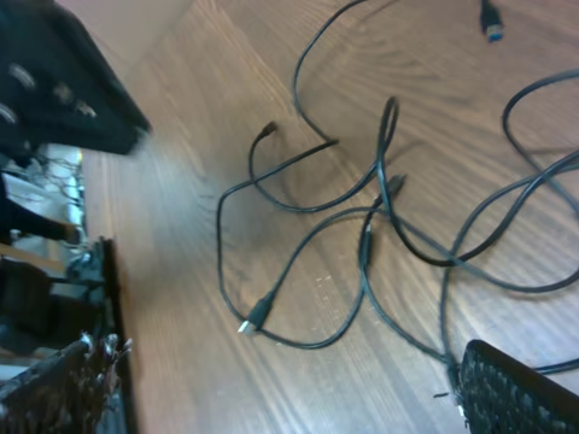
The camera's distance to point <92, 361> comes out to 8 centimeters.
Point <465, 163> and point <33, 217> are 212 centimeters apart.
The nearer to the camera, of point <118, 224> and point <467, 329>, is point <467, 329>.
Between point <465, 163> and point <118, 194>, the object deeper in the scene is point <118, 194>.
Measured in 3D, the distance from point <118, 194> to point <92, 361> is 65 centimeters.
Point <101, 107> sits 20 centimeters from the camera.
